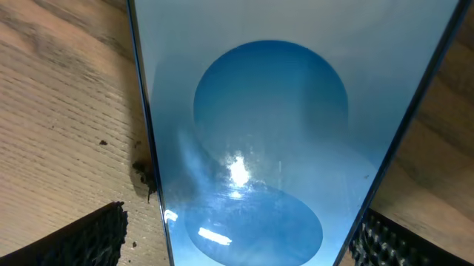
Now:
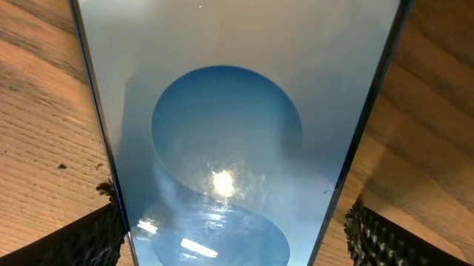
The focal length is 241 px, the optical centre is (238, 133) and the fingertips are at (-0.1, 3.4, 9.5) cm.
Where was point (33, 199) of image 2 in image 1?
[75, 174]
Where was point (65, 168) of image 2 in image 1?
[106, 144]
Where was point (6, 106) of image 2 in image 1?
[56, 82]
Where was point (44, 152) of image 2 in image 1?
[87, 128]
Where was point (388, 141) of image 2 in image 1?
[439, 126]
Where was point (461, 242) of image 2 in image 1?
out of view
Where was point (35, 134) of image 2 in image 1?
[80, 110]
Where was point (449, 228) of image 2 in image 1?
out of view
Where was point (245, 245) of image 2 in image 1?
[276, 227]
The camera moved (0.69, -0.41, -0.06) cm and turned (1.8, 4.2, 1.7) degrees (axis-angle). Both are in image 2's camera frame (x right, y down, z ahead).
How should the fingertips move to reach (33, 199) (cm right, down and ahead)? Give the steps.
In image 1: (75, 174)
Lens distortion: small
Corrected for the turn = (75, 174) rotated by (-1.8, -4.2, -1.7) degrees = (48, 190)
Disparity in x = 48 - 33 = 15 px
Pixels from centre = 48 - 238 = -190 px
Depth = (focal length × move right - pixels from centre × move ahead) / disparity = (241 × 0.69 - (-190) × (-0.06)) / 15 = (166.29 - 11.4) / 15 = 154.89 / 15 = 10.3 cm
Right of the camera ≈ -8.9 cm
Down from the camera ≈ 2.9 cm
Offset = (right, down, depth) - fingertips = (-8.9, 2.9, 10.3) - (-0.1, 3.4, 9.5) = (-8.8, -0.5, 0.8) cm
Between the fingers? no
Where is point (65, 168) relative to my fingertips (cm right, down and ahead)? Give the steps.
In image 1: (106, 144)
Lens distortion: small
Corrected for the turn = (106, 144) rotated by (-1.8, -4.2, -1.7) degrees = (82, 157)
Disparity in x = 82 - 65 = 17 px
Pixels from centre = 82 - 238 = -156 px
Depth = (focal length × move right - pixels from centre × move ahead) / disparity = (241 × 0.69 - (-156) × (-0.06)) / 17 = (166.29 - 9.36) / 17 = 156.93 / 17 = 9.2 cm
Right of the camera = (x - centre x) × depth / focal length = (65 - 238) × 9.2 / 241 = -6.6 cm
Down from the camera = (y - centre y) × depth / focal length = (168 - 133) × 9.2 / 241 = 1.3 cm
Offset = (right, down, depth) - fingertips = (-6.6, 1.3, 9.2) - (-0.1, 3.4, 9.5) = (-6.5, -2.1, -0.3) cm
Between the fingers? no
